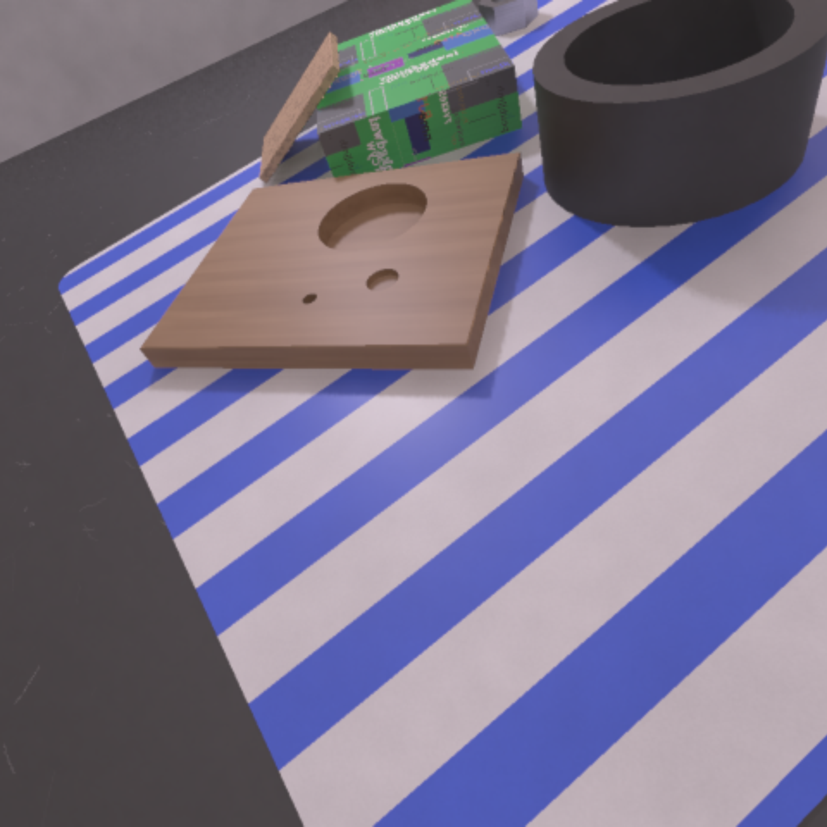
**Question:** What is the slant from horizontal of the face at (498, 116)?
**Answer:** ~90°

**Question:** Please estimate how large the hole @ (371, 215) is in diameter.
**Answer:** ~2.0 inches

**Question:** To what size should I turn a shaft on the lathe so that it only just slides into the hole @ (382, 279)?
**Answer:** ~0.5 inches

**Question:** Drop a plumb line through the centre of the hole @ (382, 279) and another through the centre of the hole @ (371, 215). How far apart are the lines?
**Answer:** ~2.0 inches

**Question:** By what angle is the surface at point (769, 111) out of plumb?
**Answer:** ~0°

